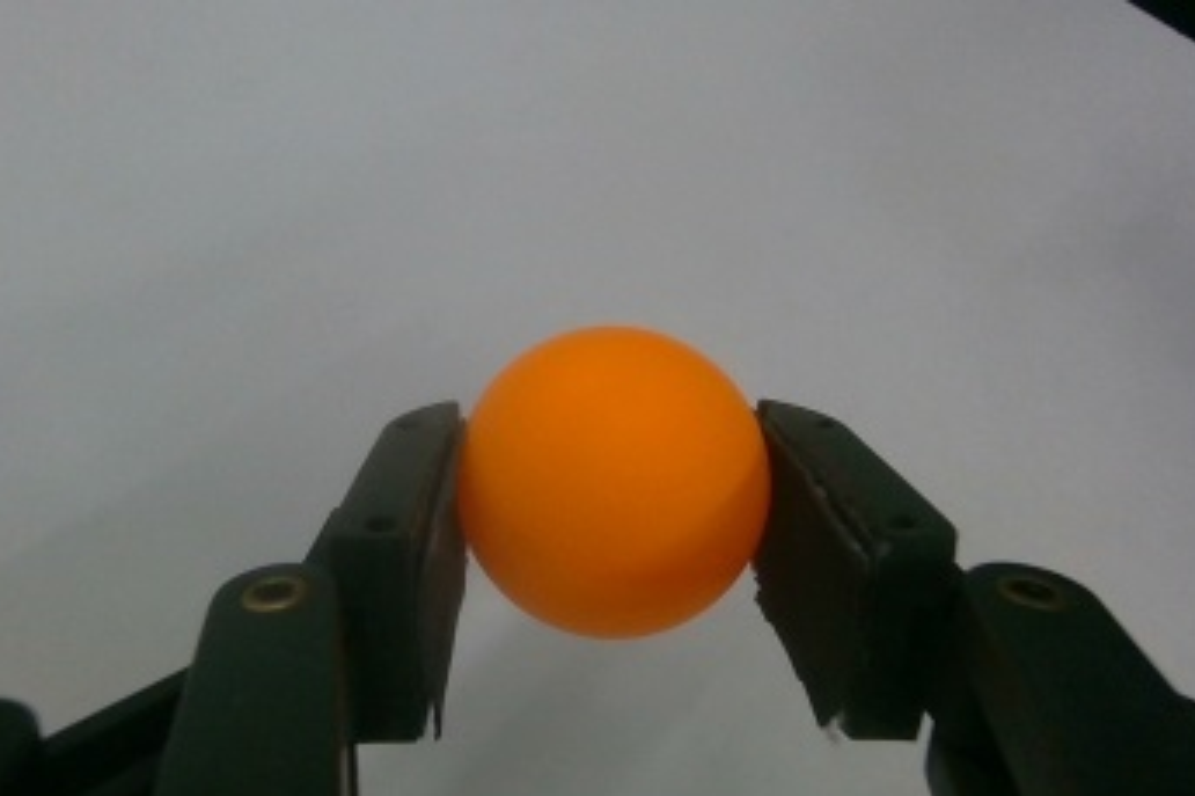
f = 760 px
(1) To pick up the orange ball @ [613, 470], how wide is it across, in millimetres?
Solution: 34 millimetres
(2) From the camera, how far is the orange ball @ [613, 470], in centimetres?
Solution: 7.1 centimetres
